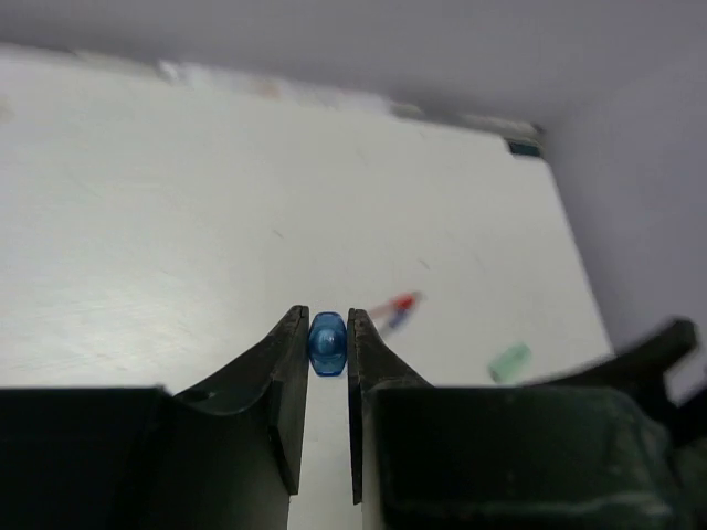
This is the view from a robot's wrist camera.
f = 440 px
What's the z-distance of the surface at (467, 346) from the camera? 57.6 cm
Calculate the distance from the surface at (576, 222) to the surface at (546, 375). 34.0 cm
What is the depth value of the surface at (528, 324)? 66.1 cm
How much distance lies between the surface at (149, 65) and the surface at (59, 55), point to point? 8.2 cm
What is the distance between the camera and the surface at (59, 55)? 39.6 cm
What's the range from the camera to the surface at (576, 222)? 83.0 cm
How far does the surface at (264, 430) lie from the point of view of this shot? 6.8 cm
